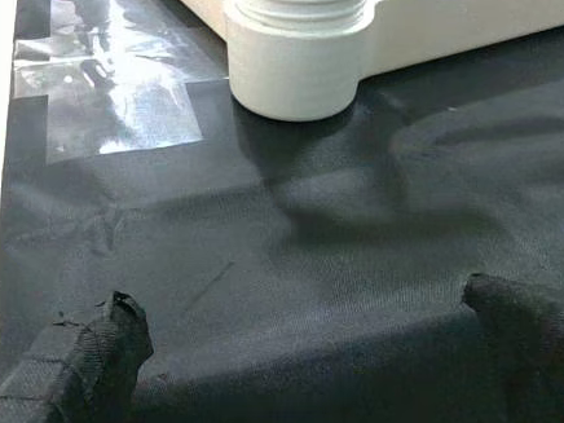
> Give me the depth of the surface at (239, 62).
0.209 meters
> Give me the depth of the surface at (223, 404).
0.127 meters
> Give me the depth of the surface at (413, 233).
0.171 meters
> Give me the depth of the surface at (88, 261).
0.154 meters
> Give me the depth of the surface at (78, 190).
0.179 meters
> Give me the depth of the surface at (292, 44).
0.193 meters
